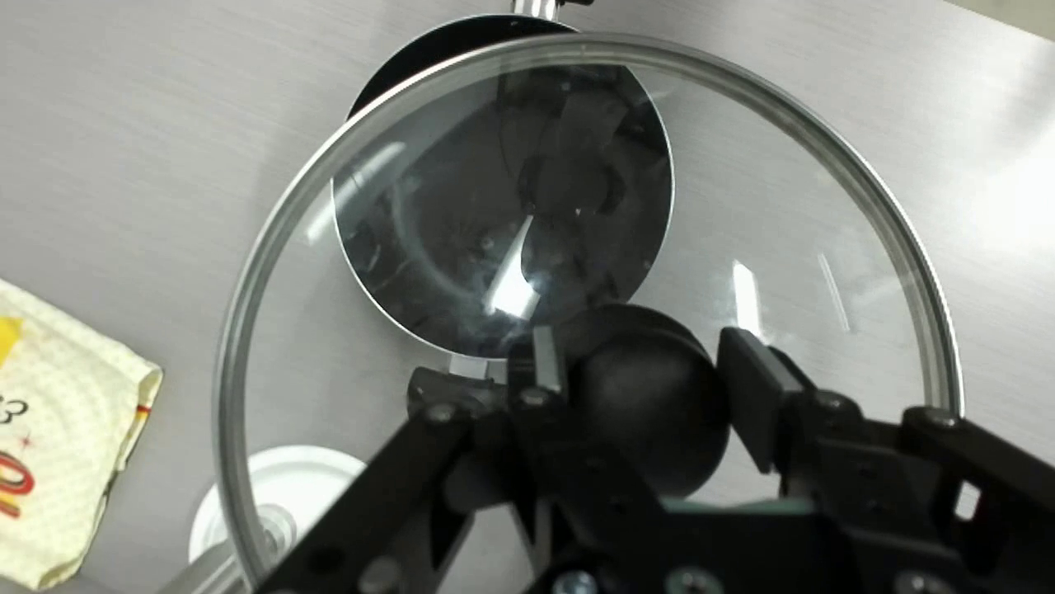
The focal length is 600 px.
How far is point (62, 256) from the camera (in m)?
0.593
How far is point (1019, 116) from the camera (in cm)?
49.7
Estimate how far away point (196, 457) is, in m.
0.595
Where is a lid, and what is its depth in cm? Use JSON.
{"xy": [583, 172], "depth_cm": 22.0}
